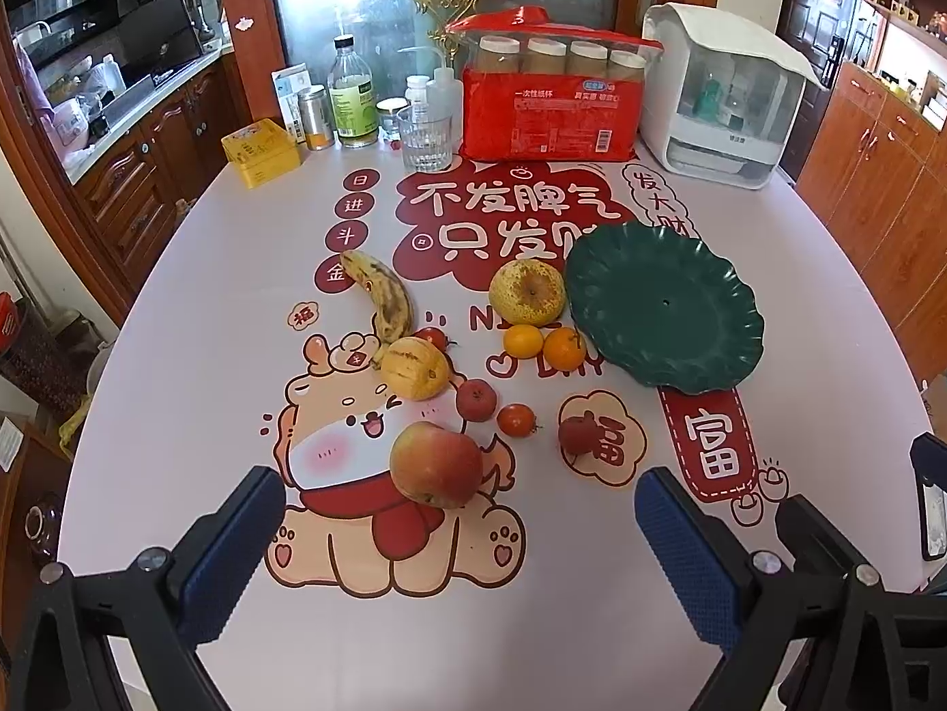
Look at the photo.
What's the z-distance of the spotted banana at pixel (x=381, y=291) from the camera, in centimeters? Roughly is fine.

40 cm

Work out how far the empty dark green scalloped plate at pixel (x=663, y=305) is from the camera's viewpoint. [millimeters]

414 mm

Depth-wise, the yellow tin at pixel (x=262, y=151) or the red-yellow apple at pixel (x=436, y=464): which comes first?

the red-yellow apple

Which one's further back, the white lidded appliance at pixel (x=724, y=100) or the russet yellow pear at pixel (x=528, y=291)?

the white lidded appliance

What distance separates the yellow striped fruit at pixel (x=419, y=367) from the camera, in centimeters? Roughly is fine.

33 cm

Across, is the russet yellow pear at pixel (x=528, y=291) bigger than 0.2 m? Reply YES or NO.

NO

